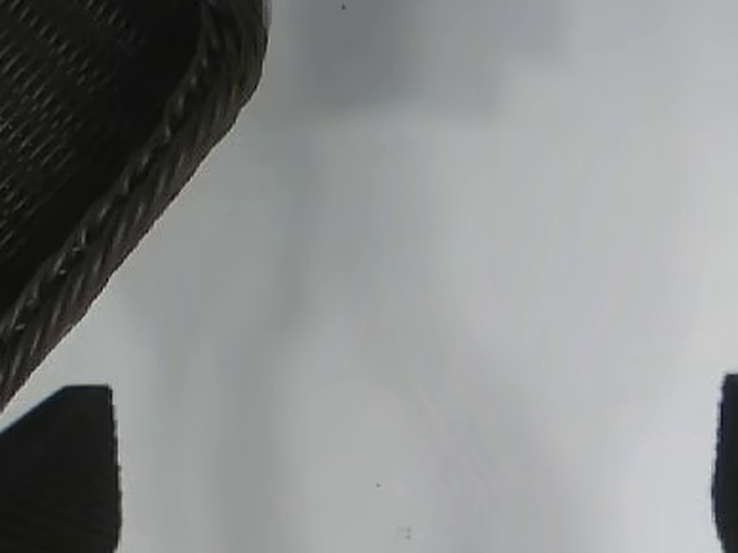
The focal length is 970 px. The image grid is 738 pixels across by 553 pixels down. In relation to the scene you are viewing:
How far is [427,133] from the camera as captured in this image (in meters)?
0.34

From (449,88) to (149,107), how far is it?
0.11 m

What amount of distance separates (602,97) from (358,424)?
0.14m

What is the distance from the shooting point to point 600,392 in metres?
0.33

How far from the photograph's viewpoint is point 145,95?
0.35m

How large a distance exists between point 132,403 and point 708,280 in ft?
0.69

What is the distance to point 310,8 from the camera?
34.5cm

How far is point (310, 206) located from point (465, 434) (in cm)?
9.6

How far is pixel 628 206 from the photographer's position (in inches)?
12.53

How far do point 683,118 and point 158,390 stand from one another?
8.26 inches

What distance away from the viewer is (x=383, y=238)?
1.121 ft

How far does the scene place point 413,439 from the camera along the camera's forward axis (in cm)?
34.2

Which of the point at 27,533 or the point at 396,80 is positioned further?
the point at 396,80

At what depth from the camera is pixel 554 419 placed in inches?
12.97

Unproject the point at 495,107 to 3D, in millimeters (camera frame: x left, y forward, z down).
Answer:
(-43, 329, -58)

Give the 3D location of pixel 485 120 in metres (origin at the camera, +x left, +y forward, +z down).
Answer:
(-0.040, 0.330, -0.053)

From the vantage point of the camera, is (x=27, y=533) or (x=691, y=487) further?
(x=691, y=487)

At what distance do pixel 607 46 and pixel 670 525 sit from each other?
0.16 metres

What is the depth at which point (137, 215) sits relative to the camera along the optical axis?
0.992ft

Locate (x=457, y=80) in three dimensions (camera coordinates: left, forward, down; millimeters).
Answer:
(-31, 332, -68)

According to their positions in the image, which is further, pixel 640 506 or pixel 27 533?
pixel 640 506
